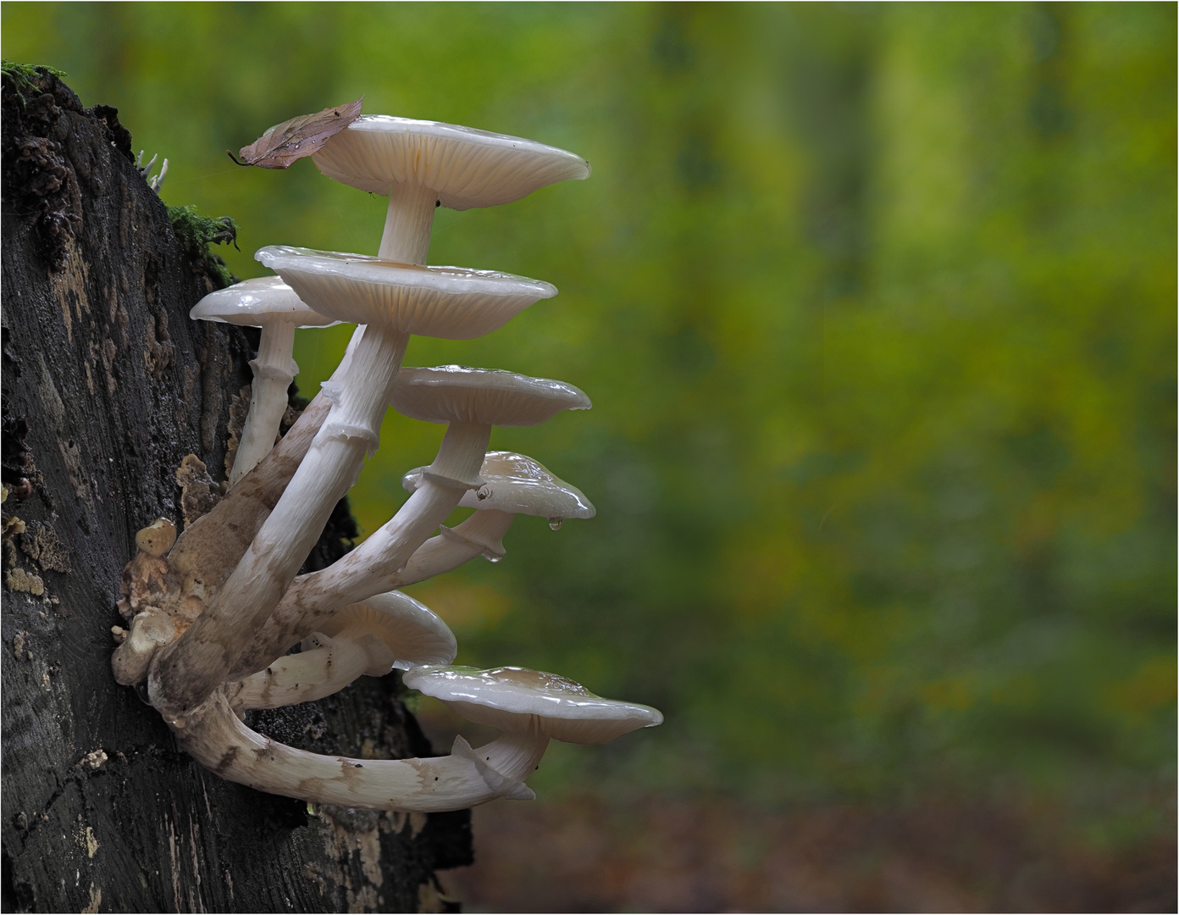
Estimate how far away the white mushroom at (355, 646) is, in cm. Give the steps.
Endpoints: (225, 687), (447, 625)
Real size ~ 5.0 cm
Size in pixels = sqrt((447 - 225)**2 + (687 - 625)**2) = 230 px
Focal length ~ 3930 px
Distance = focal length * real size / size in pixels = 3930 * 5.0 / 230 = 85.4 cm
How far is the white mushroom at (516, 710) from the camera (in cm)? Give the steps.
Endpoints: (410, 671), (632, 731)
Real size ~ 4.8 cm
Size in pixels = sqrt((632 - 410)**2 + (731 - 671)**2) = 230 px
Distance = focal length * real size / size in pixels = 3930 * 4.8 / 230 = 82.0 cm
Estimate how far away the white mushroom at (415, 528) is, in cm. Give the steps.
Endpoints: (227, 677), (588, 399)
Real size ~ 9.4 cm
Size in pixels = sqrt((588 - 227)**2 + (677 - 399)**2) = 456 px
Distance = focal length * real size / size in pixels = 3930 * 9.4 / 456 = 81.0 cm
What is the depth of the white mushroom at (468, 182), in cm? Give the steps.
Endpoints: (380, 258), (575, 154)
Real size ~ 4.5 cm
Size in pixels = sqrt((575 - 380)**2 + (258 - 154)**2) = 221 px
Distance = focal length * real size / size in pixels = 3930 * 4.5 / 221 = 80.0 cm
